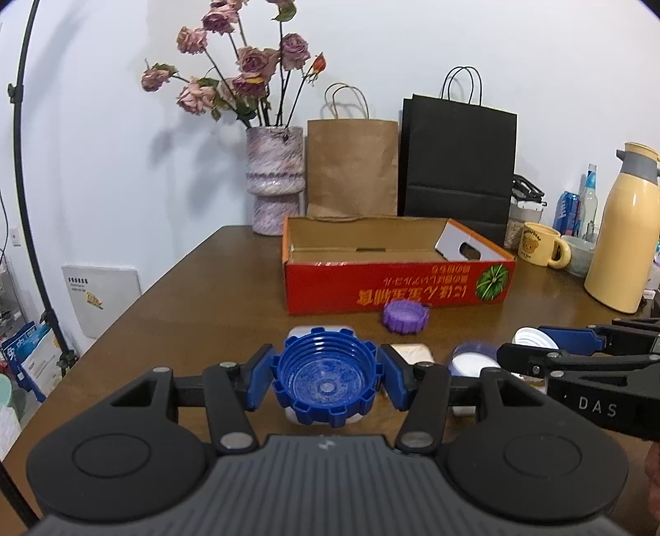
Would getting the brown paper bag at pixel <351, 155> to the red cardboard box at pixel <345, 265> involve moving it closer to the camera or farther from the camera? Answer: Closer
Which way in the image, up or down, should the robot move the blue ridged cap at pixel <328, 374> to put it at the red cardboard box at pixel <345, 265>? Answer: Up
What is the depth of the blue ridged cap at pixel <328, 374> relative to the brown paper bag at pixel <351, 155>, as seen from the camera: closer or farther? Answer: Closer
Can you confirm whether the blue ridged cap at pixel <328, 374> is narrower than 3 cm? (yes/no) Answer: No
